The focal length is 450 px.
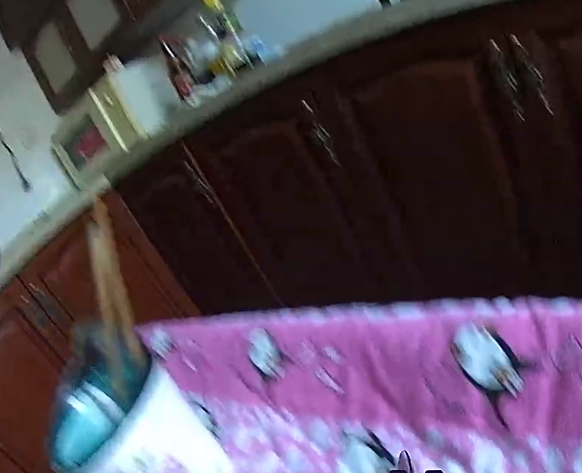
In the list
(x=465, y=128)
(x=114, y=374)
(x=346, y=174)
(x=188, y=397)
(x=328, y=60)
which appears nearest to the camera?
(x=114, y=374)

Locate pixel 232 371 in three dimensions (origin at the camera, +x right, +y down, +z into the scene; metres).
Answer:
(-0.055, 0.119, 0.396)

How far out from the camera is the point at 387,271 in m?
1.09

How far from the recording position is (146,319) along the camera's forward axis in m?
1.43

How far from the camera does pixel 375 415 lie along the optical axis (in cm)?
28.1

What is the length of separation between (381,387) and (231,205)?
3.225ft

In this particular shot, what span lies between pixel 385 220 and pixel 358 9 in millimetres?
757

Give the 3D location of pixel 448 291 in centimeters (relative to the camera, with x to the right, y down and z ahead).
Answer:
(37.3, 12.6, 102.6)

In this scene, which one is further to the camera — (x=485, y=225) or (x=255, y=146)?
(x=255, y=146)

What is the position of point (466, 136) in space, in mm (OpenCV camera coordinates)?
(316, -205, 805)

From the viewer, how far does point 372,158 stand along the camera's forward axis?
94.1cm

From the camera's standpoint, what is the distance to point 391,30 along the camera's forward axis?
76.3cm

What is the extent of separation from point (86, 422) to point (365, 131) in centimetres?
75.3

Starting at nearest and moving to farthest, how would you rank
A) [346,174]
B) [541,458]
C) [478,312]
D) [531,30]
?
1. [541,458]
2. [478,312]
3. [531,30]
4. [346,174]

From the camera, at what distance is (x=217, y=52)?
4.378 feet

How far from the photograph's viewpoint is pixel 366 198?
39.42 inches

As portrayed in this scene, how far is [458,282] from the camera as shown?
100.1cm

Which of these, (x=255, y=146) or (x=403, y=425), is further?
(x=255, y=146)

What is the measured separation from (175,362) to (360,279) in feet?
2.45

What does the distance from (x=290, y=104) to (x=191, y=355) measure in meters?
0.66

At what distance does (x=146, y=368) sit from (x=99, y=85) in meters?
1.47

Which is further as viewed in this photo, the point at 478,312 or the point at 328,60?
the point at 328,60

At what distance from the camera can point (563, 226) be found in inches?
30.85
